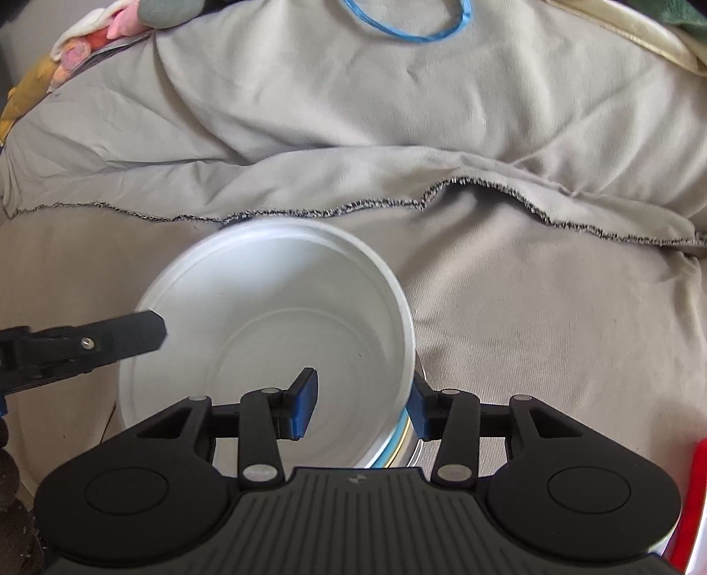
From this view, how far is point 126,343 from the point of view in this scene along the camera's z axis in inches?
4.29

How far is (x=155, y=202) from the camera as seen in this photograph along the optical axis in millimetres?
442

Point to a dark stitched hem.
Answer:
(486, 185)

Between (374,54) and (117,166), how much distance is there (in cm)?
58.1

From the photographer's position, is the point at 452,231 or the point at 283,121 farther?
the point at 283,121

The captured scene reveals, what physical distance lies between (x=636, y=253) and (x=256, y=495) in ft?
1.484

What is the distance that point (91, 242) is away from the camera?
0.400 metres

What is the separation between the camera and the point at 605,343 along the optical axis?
0.786 feet

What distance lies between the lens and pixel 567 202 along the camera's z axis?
1.139 feet

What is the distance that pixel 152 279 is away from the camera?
0.350m

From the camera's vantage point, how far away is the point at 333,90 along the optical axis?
0.370 m

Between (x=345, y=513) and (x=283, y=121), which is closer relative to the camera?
(x=345, y=513)

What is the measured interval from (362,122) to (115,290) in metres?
0.393

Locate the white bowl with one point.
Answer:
(274, 328)

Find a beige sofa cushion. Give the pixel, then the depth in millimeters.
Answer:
[552, 318], 262 millimeters

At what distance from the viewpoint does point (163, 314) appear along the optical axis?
0.136 metres

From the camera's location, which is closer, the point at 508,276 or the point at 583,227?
the point at 508,276

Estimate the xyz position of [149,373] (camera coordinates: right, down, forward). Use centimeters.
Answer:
(-10.2, 3.6, 13.4)

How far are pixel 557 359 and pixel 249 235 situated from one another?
9.85 inches

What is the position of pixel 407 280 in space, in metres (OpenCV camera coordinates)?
(0.044, -0.016, 0.296)
